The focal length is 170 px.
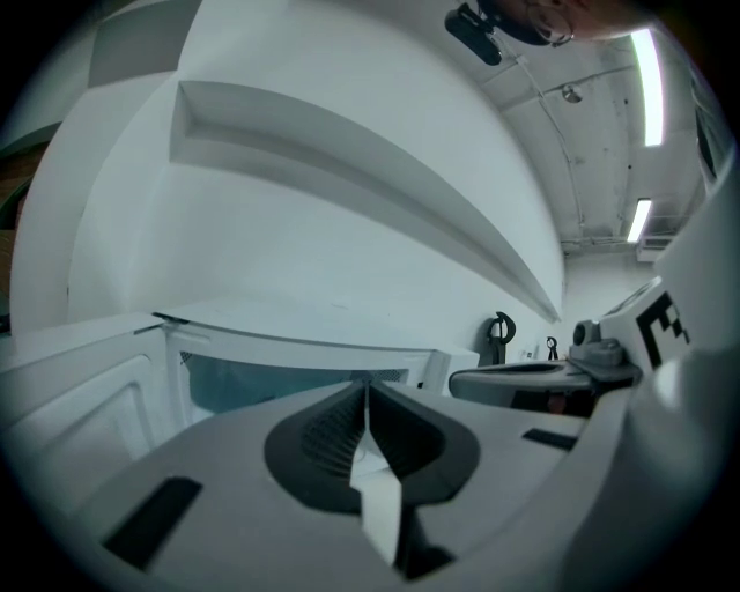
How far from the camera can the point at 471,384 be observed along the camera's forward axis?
0.11 meters

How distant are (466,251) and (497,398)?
817mm

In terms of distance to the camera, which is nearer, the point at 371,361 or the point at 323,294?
the point at 371,361

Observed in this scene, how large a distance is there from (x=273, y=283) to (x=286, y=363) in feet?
0.97

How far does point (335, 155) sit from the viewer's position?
43.4 centimetres

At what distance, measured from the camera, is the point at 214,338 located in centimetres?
12.9

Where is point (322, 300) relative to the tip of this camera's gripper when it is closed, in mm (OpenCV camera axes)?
(-138, -42, 348)

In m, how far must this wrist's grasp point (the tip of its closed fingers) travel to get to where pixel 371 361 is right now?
0.10

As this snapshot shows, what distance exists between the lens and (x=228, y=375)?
1.012ft

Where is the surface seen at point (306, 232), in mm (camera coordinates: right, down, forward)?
(-167, -165, 429)

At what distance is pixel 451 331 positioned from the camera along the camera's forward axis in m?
0.73

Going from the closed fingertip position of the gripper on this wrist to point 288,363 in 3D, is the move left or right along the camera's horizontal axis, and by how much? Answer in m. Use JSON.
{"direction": "left", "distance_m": 0.093}

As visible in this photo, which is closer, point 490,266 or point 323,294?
point 323,294

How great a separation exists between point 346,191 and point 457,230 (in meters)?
0.54

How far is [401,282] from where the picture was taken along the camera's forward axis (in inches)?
22.95

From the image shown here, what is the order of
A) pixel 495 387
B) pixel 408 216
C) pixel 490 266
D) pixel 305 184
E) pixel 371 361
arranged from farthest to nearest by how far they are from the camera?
1. pixel 490 266
2. pixel 408 216
3. pixel 305 184
4. pixel 371 361
5. pixel 495 387

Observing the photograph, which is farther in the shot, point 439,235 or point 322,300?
point 439,235

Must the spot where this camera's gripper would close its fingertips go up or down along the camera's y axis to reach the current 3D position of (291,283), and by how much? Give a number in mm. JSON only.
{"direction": "up", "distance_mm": 84}

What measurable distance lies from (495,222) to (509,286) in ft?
2.27

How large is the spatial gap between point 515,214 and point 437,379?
1072 millimetres

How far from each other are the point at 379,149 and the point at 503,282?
110.9cm

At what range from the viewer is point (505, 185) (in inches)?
28.47

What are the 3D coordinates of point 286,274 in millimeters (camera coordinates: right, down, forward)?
(-211, -53, 411)

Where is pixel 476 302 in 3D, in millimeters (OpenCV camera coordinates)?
(557, 34, 831)

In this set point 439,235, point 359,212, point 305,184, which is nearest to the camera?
point 305,184

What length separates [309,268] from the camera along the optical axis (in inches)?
17.24

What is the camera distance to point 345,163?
463 mm
